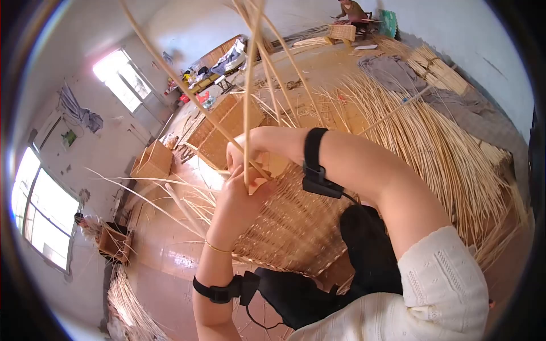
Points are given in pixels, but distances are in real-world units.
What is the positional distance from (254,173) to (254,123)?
165.0 centimetres

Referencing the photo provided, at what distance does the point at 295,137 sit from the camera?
233 mm

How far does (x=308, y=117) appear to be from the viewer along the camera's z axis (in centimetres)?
153.2

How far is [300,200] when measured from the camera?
14.59 inches

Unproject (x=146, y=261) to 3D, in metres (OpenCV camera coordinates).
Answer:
(-1.692, 1.207, 1.497)

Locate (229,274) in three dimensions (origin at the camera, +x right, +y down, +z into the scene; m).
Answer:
(-0.080, 0.175, 0.237)

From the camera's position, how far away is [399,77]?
1.340 metres

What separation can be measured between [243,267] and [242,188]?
1.013 metres

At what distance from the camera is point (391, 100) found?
1278 mm

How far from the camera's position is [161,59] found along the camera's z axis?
4.072 meters

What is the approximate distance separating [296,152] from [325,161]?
4.1 centimetres

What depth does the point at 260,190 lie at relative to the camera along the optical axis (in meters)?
0.274

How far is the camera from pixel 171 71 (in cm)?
459.8

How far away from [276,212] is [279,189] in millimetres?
55

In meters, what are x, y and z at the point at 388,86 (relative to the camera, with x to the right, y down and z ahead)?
(1.148, -0.840, 1.408)

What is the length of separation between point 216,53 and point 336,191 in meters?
6.276

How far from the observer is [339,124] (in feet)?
4.541
